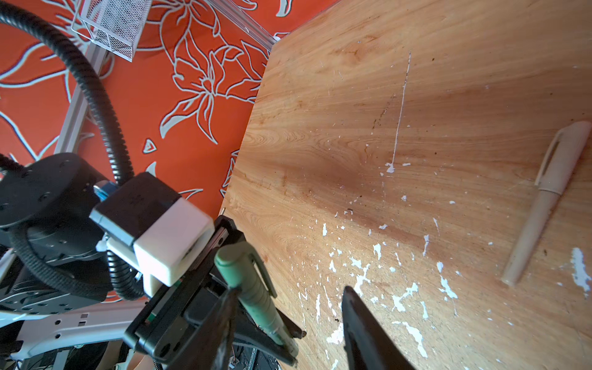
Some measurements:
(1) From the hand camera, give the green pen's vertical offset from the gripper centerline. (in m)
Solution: 0.022 m up in the wrist view.
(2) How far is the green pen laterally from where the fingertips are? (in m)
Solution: Around 0.020 m left.
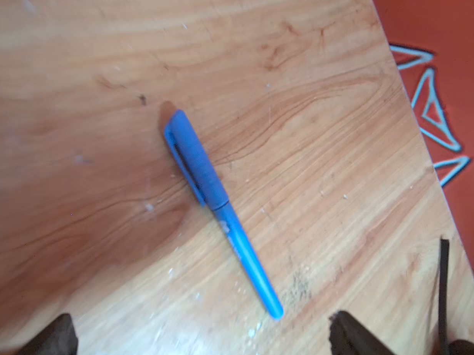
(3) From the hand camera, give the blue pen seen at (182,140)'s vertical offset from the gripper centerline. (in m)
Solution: 0.039 m up in the wrist view.
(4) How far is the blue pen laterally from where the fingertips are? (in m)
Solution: Around 0.008 m left.
